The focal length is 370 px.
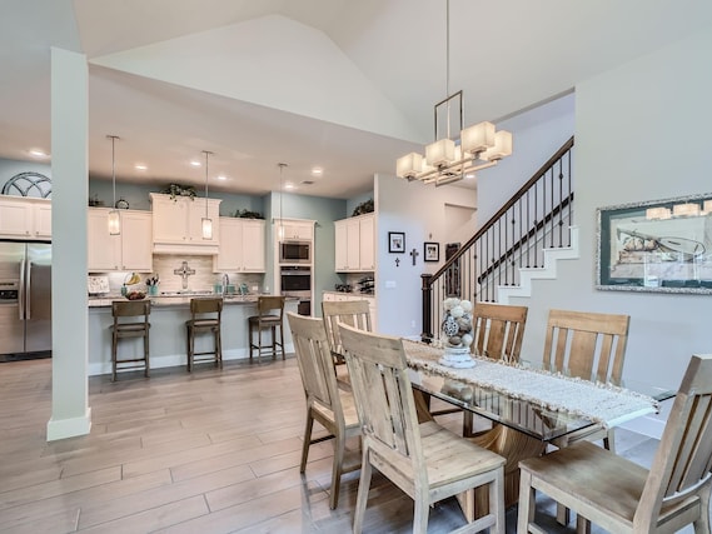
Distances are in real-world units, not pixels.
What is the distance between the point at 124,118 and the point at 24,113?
3.26 feet

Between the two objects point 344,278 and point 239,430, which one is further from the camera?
point 344,278

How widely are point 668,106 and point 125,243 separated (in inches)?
281

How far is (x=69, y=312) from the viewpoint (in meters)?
2.77

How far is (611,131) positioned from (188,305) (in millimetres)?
4886

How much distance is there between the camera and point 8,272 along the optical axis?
506 cm

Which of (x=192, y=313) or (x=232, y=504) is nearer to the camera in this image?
(x=232, y=504)

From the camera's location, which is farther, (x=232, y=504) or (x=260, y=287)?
(x=260, y=287)

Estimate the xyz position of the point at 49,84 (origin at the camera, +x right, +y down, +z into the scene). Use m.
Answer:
(-2.73, -1.62, 3.28)

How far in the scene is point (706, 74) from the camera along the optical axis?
2662 millimetres

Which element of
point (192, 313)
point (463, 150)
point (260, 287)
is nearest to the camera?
point (463, 150)

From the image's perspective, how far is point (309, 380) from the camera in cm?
225

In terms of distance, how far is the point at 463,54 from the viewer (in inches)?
142

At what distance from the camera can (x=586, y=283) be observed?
3.31 m

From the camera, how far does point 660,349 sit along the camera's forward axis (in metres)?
2.90

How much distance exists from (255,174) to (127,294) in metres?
2.61

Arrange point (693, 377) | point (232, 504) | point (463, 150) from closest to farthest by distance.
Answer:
1. point (693, 377)
2. point (232, 504)
3. point (463, 150)

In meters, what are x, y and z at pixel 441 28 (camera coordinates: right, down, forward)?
(0.78, -2.21, 3.47)

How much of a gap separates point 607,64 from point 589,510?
334cm

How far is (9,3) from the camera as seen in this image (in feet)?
7.79

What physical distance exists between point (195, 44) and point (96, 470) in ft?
11.1

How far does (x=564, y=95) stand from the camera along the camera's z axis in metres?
3.58

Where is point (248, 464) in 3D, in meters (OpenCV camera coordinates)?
(-0.71, 1.31, 2.46)
